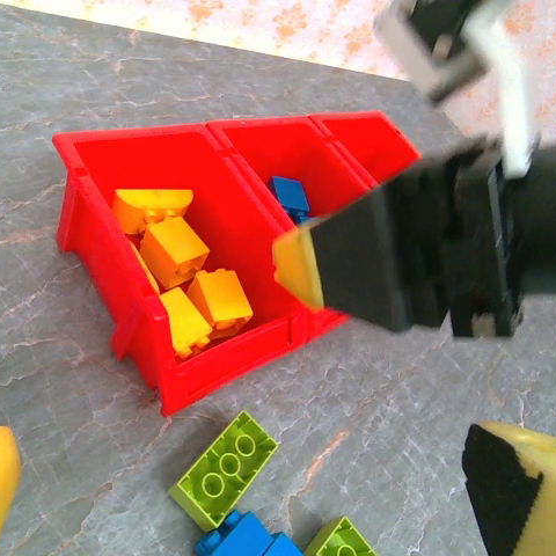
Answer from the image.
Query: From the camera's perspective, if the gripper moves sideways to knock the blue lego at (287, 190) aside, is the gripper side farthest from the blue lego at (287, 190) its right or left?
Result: Left.
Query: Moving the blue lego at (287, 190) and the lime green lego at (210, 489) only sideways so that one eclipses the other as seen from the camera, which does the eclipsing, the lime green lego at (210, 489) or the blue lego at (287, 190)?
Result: The lime green lego.
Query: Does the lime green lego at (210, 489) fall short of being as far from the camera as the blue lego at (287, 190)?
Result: Yes.
